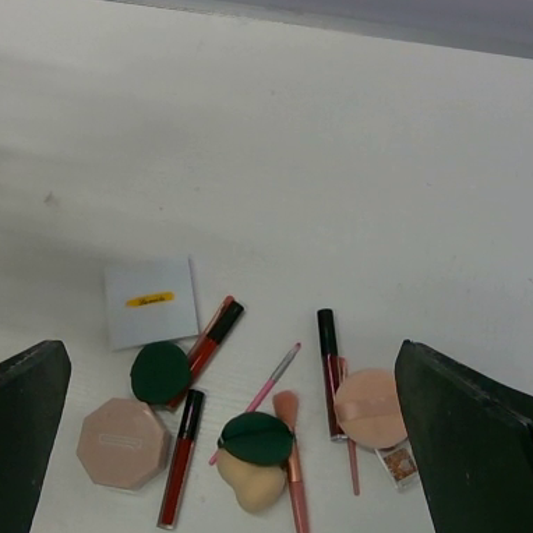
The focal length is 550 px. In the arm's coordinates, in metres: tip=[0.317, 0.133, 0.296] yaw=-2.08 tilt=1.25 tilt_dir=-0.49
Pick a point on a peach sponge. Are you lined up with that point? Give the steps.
Peach sponge: pixel (254, 486)
Where the gripper would land if lowered straight down: (262, 448)
Error right in the image ≈ -0.006 m
Error up in the image ≈ -0.025 m
Image right, in the arm's axes = (cos(yaw), sin(yaw)) = (cos(-2.08), sin(-2.08)) = (-0.487, -0.873)
Image up, in the arm's axes = (-sin(yaw), cos(yaw)) = (0.873, -0.487)
Move = error right × image right + error up × image up = -0.006 × (-0.487, -0.873) + (-0.025) × (0.873, -0.487) = (-0.019, 0.017) m
New position = tip + move = (0.317, 0.133) + (-0.019, 0.017) = (0.298, 0.150) m
Distance to move = √((-0.019)² + 0.017²) = 0.025 m
Lined up (within 0.02 m)? 0.025 ≥ 0.02, so no
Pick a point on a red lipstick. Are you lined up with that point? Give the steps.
Red lipstick: pixel (214, 336)
Where the gripper would land if lowered straight down: (262, 448)
Error right in the image ≈ -0.038 m
Error up in the image ≈ 0.090 m
Image right, in the arm's axes = (cos(yaw), sin(yaw)) = (cos(-2.08), sin(-2.08)) = (-0.487, -0.873)
Image up, in the arm's axes = (-sin(yaw), cos(yaw)) = (0.873, -0.487)
Move = error right × image right + error up × image up = -0.038 × (-0.487, -0.873) + 0.090 × (0.873, -0.487) = (0.097, -0.011) m
New position = tip + move = (0.317, 0.133) + (0.097, -0.011) = (0.414, 0.122) m
Distance to move = √(0.097² + (-0.011)²) = 0.098 m
Lined up (within 0.02 m)? 0.098 ≥ 0.02, so no
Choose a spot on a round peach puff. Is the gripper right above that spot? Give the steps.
Round peach puff: pixel (367, 405)
Where the gripper would land if lowered straight down: (262, 448)
Error right in the image ≈ 0.078 m
Error up in the image ≈ 0.030 m
Image right, in the arm's axes = (cos(yaw), sin(yaw)) = (cos(-2.08), sin(-2.08)) = (-0.487, -0.873)
Image up, in the arm's axes = (-sin(yaw), cos(yaw)) = (0.873, -0.487)
Move = error right × image right + error up × image up = 0.078 × (-0.487, -0.873) + 0.030 × (0.873, -0.487) = (-0.012, -0.083) m
New position = tip + move = (0.317, 0.133) + (-0.012, -0.083) = (0.305, 0.050) m
Distance to move = √((-0.012)² + (-0.083)²) = 0.084 m
Lined up (within 0.02 m)? 0.084 ≥ 0.02, so no
